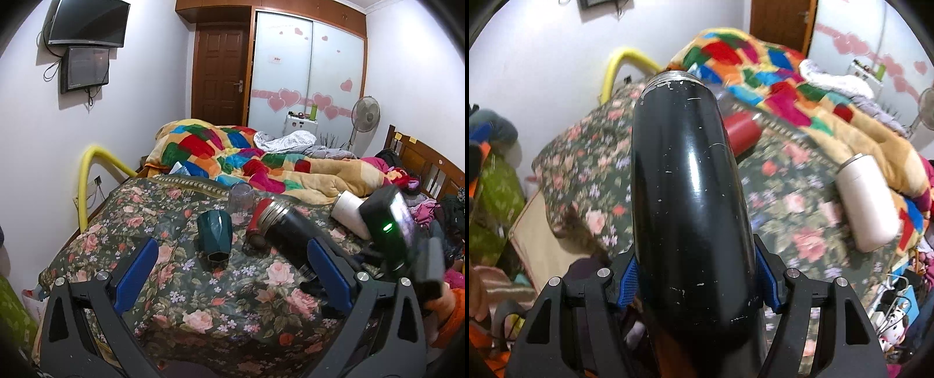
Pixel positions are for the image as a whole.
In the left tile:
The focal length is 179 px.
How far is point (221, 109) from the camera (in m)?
2.702
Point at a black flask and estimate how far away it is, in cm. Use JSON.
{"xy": [288, 230], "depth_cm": 20.2}
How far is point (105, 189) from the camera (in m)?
1.197
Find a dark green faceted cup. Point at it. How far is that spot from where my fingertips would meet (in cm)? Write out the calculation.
Where the fingertips would meet: pixel (232, 234), depth ≈ 13.1 cm
Dark green faceted cup: pixel (216, 237), depth ≈ 31.5 cm
Ahead = object depth − fingertip depth = 31.5 − 13.1 = 18.4 cm
Right of the fingertips ≈ -3.1 cm
Down from the fingertips ≈ 5.6 cm
Straight-line distance = √(ahead² + right² + down²) = √(18.4² + (-3.1)² + 5.6²) = 19.5 cm
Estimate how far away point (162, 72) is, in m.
1.714
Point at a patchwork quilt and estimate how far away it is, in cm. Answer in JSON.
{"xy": [232, 157], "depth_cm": 95.3}
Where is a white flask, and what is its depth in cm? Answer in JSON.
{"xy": [349, 213], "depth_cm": 37.8}
